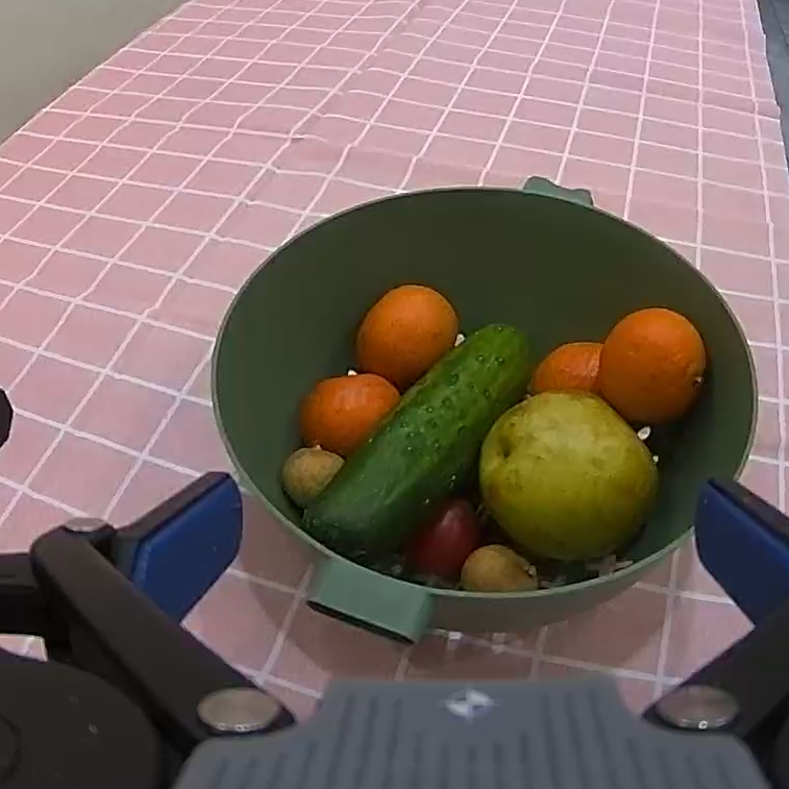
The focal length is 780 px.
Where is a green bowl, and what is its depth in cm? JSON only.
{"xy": [532, 257], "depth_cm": 34.3}
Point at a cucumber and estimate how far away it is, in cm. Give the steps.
Position in the image: (416, 460)
Edges: (392, 411), (467, 477)
Size in pixels = sqrt((467 - 392)^2 + (477 - 411)^2) = 100 px
Actual size: about 3.6 cm
Depth = focal length * actual size / size in pixels = 780 * 3.6 / 100 = 28.1 cm
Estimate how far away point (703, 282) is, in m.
0.30
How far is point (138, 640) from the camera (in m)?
0.07
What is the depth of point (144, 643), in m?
0.07
